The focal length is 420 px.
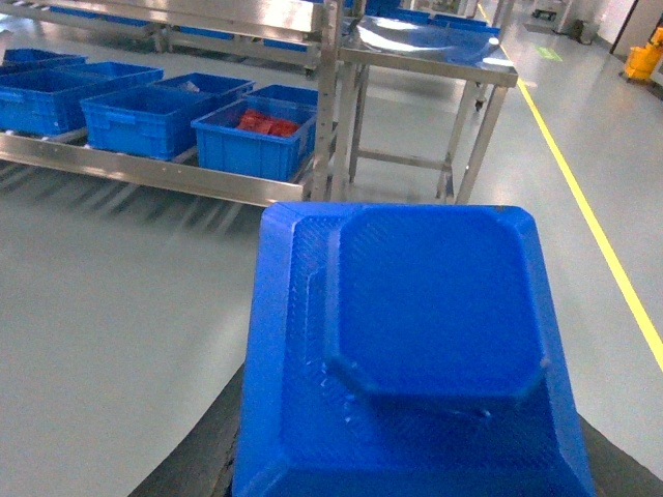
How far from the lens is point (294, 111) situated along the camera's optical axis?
5.783 feet

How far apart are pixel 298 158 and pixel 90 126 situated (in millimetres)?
746

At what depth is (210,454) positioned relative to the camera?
69 millimetres

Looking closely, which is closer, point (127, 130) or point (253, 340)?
point (253, 340)

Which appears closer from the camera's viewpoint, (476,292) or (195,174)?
(476,292)

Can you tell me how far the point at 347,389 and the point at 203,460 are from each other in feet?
0.10

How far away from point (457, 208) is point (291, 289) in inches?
1.13

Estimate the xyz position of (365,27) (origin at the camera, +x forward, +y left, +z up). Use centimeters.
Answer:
(157.8, -9.3, 88.3)

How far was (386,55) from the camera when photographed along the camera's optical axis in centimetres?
126.8

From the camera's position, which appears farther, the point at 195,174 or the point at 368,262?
the point at 195,174

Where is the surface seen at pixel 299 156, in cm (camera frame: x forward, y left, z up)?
(152.1, 14.8, 37.4)

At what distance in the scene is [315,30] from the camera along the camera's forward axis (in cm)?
116.3

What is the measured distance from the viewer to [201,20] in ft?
3.72

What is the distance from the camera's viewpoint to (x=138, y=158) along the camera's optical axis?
4.781 ft

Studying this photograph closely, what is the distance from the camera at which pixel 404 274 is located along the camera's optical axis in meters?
0.06

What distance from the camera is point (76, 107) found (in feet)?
5.28

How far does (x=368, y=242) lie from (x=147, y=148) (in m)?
1.65
